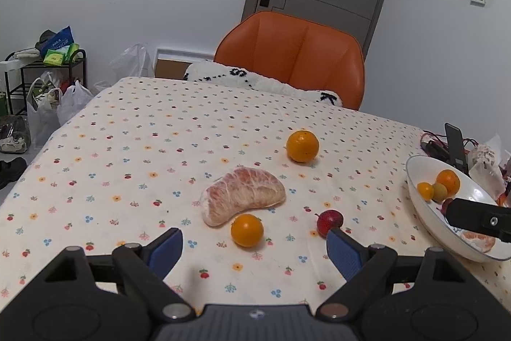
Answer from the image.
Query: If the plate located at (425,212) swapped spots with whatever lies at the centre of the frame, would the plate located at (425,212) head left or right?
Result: left
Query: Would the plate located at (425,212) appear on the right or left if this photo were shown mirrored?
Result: left
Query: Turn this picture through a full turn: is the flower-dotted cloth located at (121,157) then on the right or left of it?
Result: left
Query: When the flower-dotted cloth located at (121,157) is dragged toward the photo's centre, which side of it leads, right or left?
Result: right
